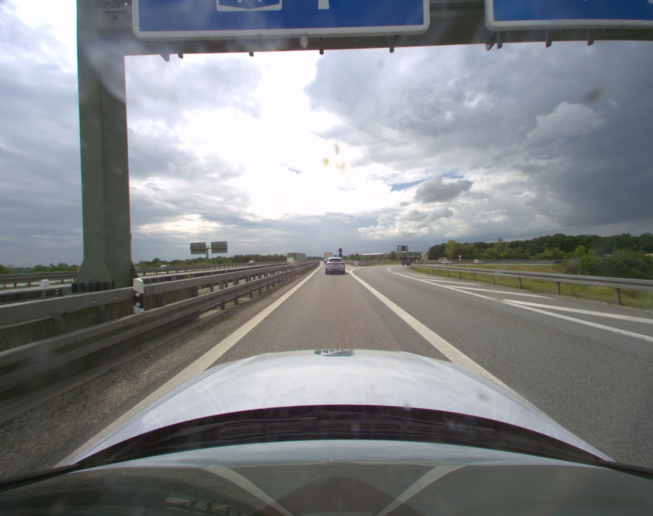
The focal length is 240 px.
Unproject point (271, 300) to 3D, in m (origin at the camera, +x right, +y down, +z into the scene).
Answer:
(-2.24, 1.65, 9.19)

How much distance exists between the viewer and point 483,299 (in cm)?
863

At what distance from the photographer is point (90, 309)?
3.42 metres

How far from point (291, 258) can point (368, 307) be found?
72.4 meters

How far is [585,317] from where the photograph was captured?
5.78 metres

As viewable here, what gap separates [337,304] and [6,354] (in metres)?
6.56

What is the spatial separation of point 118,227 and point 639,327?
32.5 feet

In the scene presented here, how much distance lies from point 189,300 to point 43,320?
234 centimetres

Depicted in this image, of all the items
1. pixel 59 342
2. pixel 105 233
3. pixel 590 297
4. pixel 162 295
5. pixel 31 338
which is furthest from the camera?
pixel 590 297

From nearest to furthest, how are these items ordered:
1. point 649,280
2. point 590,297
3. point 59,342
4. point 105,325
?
1. point 59,342
2. point 105,325
3. point 649,280
4. point 590,297

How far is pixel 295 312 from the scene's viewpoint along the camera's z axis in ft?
22.7

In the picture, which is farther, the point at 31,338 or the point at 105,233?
the point at 105,233

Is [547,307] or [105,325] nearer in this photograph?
[105,325]

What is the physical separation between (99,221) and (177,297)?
6.73 ft

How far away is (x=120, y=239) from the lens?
4.71m

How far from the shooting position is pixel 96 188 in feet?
14.4

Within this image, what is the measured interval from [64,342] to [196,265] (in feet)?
128

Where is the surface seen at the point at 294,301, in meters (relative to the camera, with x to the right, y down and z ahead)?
(-1.29, 1.57, 8.61)

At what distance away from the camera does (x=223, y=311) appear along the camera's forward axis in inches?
286

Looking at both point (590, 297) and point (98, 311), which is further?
point (590, 297)

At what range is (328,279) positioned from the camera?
1726 centimetres

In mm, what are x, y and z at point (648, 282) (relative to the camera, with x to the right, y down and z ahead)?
(8779, 702, 6755)

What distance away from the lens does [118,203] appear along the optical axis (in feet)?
15.2
